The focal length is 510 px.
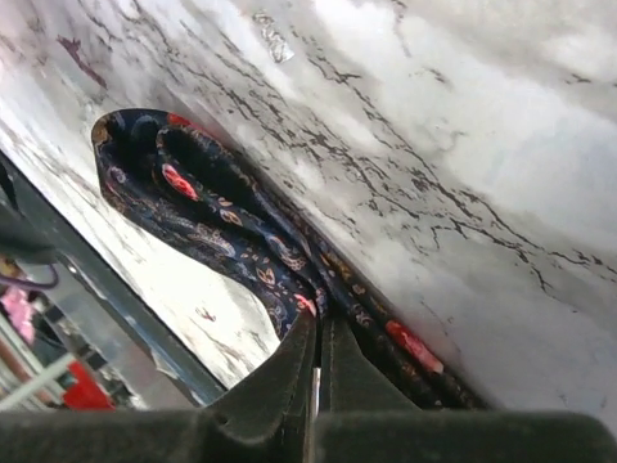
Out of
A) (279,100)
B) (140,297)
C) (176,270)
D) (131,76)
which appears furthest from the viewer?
(140,297)

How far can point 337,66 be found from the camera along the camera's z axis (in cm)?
9.8

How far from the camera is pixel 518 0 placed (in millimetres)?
67

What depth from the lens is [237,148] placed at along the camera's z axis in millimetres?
144

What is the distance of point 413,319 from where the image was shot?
12.8 centimetres

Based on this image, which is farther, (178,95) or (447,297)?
(178,95)

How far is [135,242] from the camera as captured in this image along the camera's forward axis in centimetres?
28.2

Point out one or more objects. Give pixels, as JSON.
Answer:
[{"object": "tie", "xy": [207, 221]}]

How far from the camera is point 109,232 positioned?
0.312m

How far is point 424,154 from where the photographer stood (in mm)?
94

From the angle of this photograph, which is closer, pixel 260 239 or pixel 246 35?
pixel 246 35

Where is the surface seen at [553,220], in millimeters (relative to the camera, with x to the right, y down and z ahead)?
(41, -2, 81)

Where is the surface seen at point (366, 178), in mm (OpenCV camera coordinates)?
(13, -12, 110)

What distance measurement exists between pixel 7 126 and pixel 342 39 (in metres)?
0.323

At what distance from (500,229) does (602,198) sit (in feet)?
0.067

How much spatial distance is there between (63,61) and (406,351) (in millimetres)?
168

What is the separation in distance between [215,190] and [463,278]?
0.075 metres

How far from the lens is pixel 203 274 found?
0.230 m
